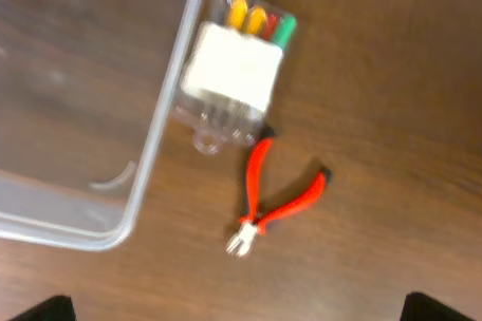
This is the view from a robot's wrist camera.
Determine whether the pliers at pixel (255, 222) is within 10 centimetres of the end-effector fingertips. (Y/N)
N.

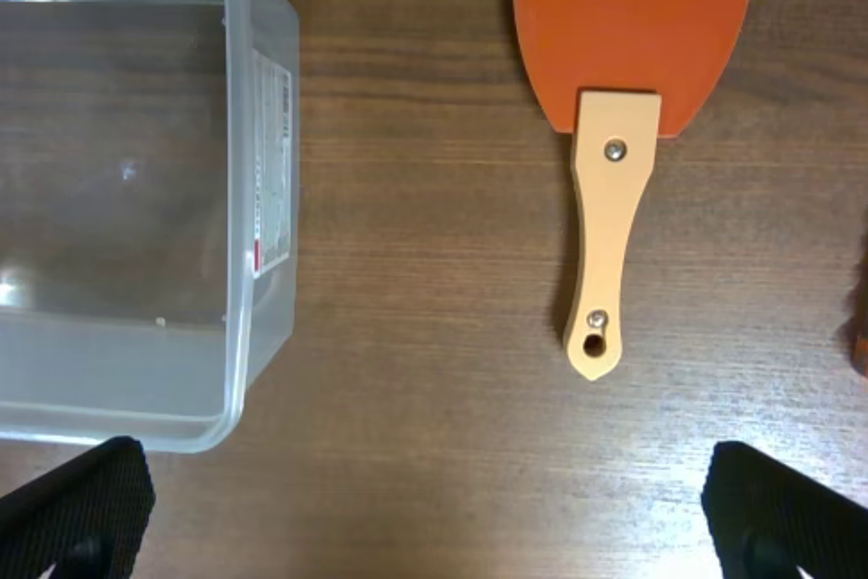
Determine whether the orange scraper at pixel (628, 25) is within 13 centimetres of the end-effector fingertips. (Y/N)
N.

